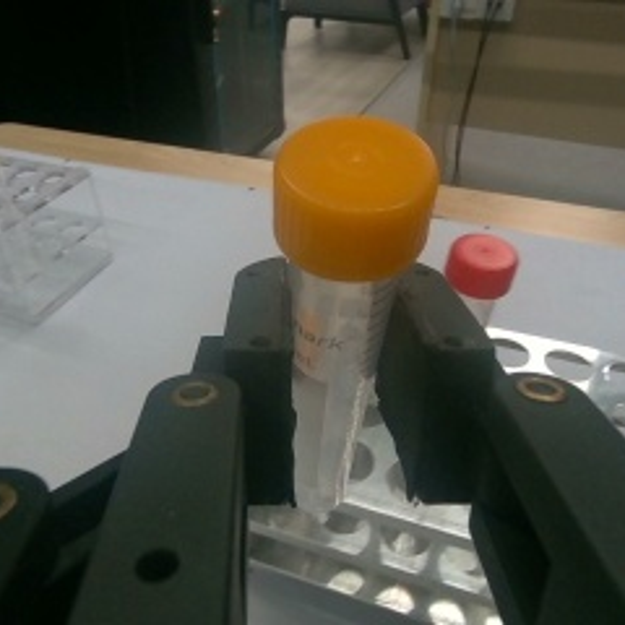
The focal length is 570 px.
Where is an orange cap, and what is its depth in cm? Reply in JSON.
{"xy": [358, 178], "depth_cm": 6.2}
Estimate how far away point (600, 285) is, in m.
0.379
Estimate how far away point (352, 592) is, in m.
0.216
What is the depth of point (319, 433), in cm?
10.1
